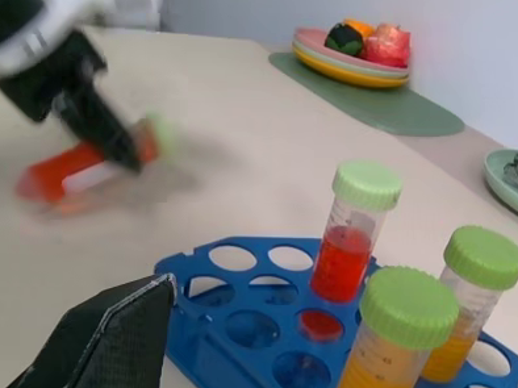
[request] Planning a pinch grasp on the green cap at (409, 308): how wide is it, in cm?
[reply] 3.2 centimetres
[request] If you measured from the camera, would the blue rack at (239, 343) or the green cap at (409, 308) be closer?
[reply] The green cap
